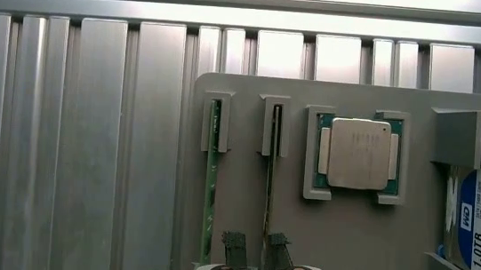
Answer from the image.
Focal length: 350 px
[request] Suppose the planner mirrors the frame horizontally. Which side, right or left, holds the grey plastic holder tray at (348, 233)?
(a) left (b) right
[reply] a
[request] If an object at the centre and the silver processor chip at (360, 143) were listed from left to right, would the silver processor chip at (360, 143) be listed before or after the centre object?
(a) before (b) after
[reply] b
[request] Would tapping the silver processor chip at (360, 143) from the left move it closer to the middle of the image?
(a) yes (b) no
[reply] b
